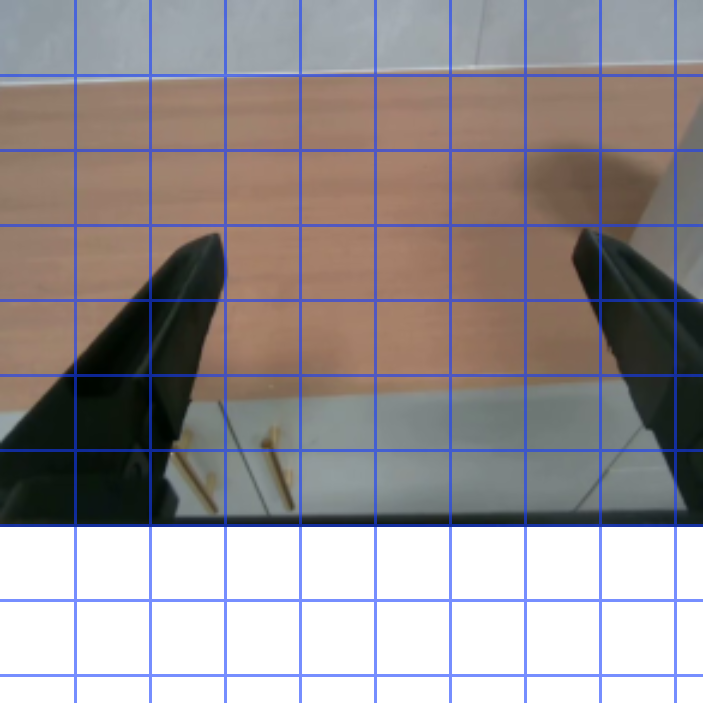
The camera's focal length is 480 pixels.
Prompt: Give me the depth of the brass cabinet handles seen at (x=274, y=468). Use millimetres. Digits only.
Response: 427

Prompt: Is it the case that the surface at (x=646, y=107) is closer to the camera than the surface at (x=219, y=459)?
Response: No

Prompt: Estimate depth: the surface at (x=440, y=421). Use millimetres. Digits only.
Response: 406

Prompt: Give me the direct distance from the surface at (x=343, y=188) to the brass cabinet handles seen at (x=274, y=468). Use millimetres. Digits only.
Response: 297

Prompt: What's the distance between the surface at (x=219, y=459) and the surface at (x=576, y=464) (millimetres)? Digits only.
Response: 386

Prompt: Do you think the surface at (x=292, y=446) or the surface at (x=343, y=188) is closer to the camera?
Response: surface at (x=292, y=446)

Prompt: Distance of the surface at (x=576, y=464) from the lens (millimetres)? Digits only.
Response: 520

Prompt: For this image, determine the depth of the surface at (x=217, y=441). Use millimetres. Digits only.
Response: 406

